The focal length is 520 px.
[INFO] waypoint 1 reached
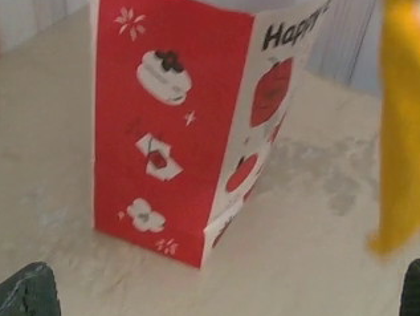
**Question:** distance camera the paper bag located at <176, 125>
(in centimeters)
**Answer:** 36.8 centimeters.

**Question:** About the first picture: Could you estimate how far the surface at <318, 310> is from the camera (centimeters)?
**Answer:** 46.0 centimeters.

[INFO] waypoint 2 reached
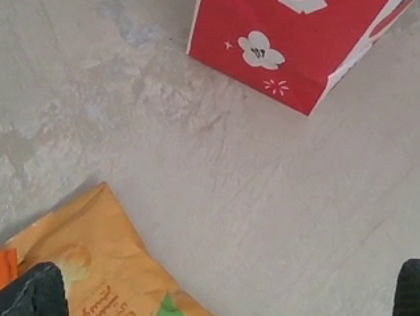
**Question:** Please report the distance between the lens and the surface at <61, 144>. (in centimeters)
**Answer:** 37.3 centimeters.

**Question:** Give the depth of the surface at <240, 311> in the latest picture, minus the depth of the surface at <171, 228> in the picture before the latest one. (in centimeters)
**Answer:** -10.1 centimeters.

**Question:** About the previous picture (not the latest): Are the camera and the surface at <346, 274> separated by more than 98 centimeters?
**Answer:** No.

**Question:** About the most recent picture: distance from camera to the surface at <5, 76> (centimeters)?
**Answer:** 38.7 centimeters.

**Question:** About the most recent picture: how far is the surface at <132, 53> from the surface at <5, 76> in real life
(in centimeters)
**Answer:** 9.6 centimeters.

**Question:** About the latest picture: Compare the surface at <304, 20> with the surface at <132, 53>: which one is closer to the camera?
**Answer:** The surface at <304, 20>.

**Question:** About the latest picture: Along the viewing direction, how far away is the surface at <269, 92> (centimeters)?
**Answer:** 39.7 centimeters.

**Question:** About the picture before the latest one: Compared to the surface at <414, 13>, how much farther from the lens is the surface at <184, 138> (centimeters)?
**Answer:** 27.1 centimeters.

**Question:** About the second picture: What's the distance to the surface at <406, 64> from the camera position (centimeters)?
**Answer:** 43.5 centimeters.

